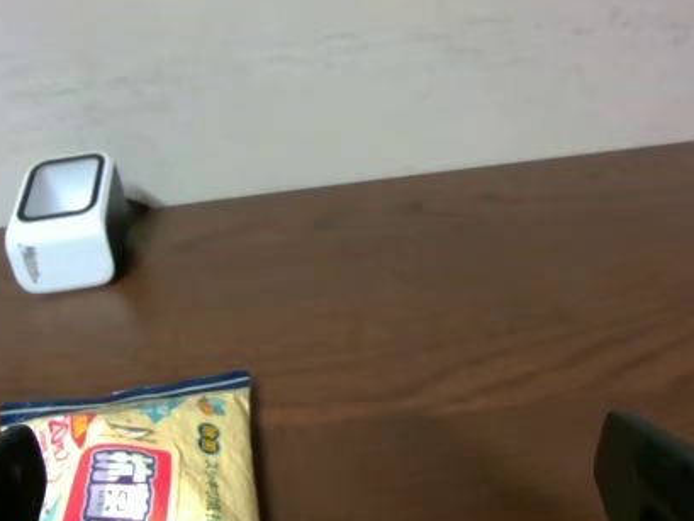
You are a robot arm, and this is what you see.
1. What direction, left or right, puts the gripper in line with the packet at (150, 504)?
For alignment with the packet at (150, 504), the direction of travel is left.
2. Measured only along the gripper's pointing direction, how far away from the fingertips is the packet at (150, 504)?
Along the tool axis, the packet at (150, 504) sits beyond the tool tip by 99 mm.
